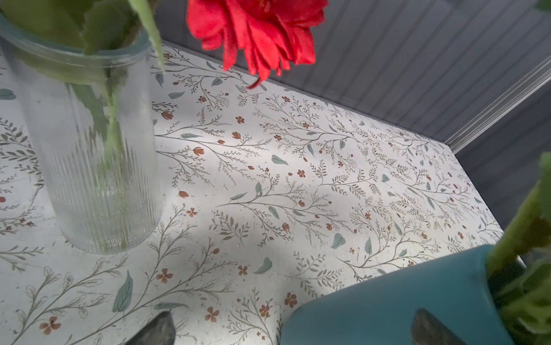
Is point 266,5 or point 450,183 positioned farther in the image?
point 450,183

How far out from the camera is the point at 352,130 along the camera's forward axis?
0.580 metres

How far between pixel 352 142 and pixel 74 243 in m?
0.500

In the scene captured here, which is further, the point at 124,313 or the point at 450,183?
the point at 450,183

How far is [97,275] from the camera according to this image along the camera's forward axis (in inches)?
9.26

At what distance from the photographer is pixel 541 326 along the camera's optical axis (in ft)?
0.278

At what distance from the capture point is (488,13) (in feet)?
1.695

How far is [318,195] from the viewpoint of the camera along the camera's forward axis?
408 mm

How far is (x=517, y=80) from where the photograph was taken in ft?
2.133

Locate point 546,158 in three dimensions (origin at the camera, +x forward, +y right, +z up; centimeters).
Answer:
(7.7, 9.5, 0.5)

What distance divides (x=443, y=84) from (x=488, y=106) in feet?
0.693

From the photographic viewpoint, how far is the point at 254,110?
47.4 cm

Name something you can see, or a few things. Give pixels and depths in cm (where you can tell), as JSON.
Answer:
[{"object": "teal vase", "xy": [375, 342], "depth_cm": 14.1}, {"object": "red daisy", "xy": [257, 20], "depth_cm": 9.0}, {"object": "glass vase", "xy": [98, 179]}]

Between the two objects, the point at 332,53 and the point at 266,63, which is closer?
the point at 266,63

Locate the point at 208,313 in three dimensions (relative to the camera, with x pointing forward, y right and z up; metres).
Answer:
(0.248, -0.069, -0.137)

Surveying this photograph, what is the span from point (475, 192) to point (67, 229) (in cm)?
88.2

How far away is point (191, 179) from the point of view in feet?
1.095

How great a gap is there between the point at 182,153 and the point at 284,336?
0.846 ft
